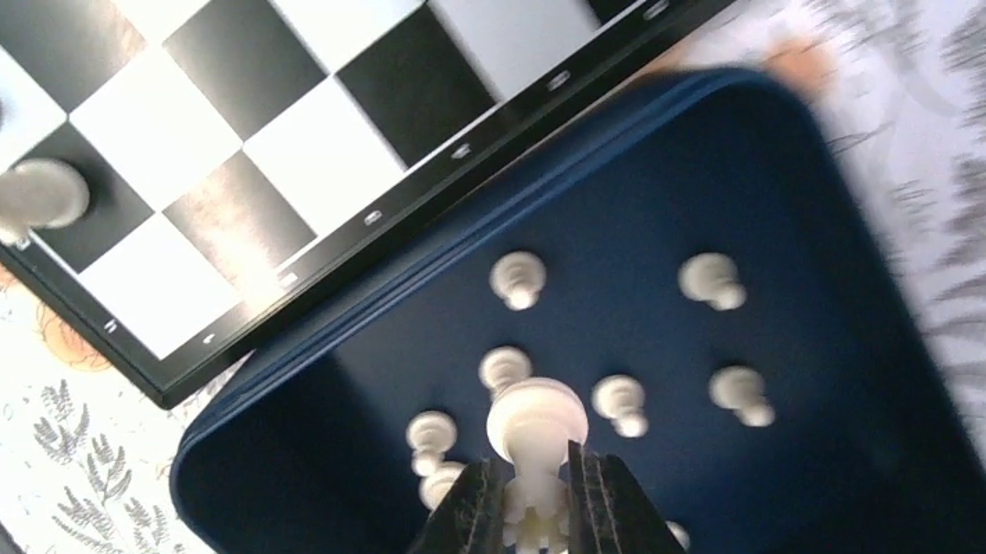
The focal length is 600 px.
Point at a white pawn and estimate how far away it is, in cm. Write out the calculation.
Position in the image: (35, 197)
Endpoints: (9, 170), (25, 239)
Apparent size = √((25 − 9)² + (239 − 170)²) = 71 px
True size ≈ 1.8 cm
Depth = focal length × true size / apparent size = 600 × 1.8 / 71 = 15.2 cm
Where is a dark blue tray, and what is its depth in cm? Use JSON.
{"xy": [836, 508], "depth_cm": 23.3}
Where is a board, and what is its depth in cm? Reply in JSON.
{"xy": [283, 89], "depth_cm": 15.8}
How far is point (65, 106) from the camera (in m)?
0.156
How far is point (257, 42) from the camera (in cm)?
15.4
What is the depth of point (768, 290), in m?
0.202
